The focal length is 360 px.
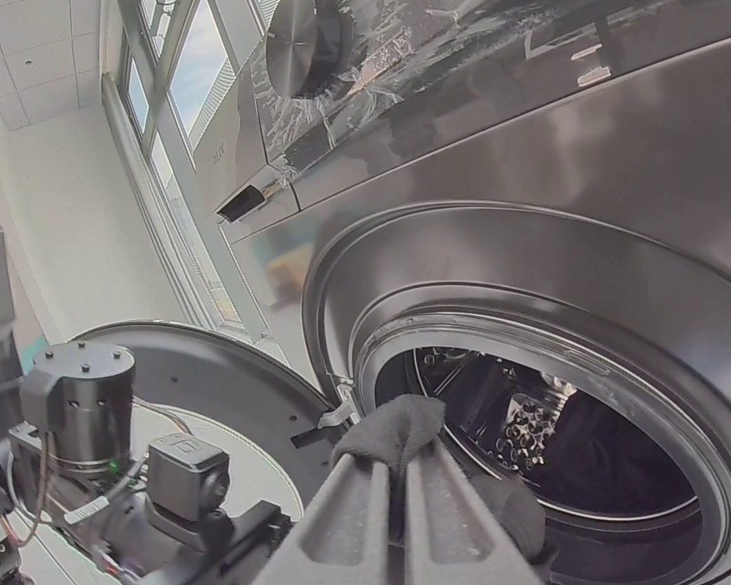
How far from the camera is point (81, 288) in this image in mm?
2821

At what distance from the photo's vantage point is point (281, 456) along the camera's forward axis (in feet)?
1.233

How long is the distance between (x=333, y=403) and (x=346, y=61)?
34.5cm

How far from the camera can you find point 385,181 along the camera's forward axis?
0.570 ft

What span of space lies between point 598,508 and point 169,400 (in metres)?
0.445

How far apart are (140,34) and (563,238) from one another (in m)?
3.099

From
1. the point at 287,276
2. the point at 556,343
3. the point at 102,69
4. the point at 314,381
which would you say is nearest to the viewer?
the point at 556,343

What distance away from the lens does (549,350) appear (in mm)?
162

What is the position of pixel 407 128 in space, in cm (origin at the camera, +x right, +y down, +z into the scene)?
(1.8, -7.1, 14.5)

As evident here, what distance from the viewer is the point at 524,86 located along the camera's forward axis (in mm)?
101

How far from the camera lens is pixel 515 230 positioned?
0.461 feet

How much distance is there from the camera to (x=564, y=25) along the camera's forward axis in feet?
0.260

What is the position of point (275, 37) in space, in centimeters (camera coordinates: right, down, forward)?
(-5.2, -13.8, 16.4)

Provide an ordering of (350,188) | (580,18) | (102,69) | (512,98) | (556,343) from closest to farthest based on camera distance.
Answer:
(580,18)
(512,98)
(556,343)
(350,188)
(102,69)

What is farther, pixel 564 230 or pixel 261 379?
pixel 261 379

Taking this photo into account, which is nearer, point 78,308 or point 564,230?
point 564,230

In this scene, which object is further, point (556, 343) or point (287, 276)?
point (287, 276)

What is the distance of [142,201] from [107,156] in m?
0.616

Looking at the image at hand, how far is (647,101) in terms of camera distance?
0.255ft

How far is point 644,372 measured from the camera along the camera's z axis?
0.436ft

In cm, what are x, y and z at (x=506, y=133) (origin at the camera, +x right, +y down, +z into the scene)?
(5.2, -5.7, 11.7)

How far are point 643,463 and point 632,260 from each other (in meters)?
0.303

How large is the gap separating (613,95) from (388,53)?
0.290ft
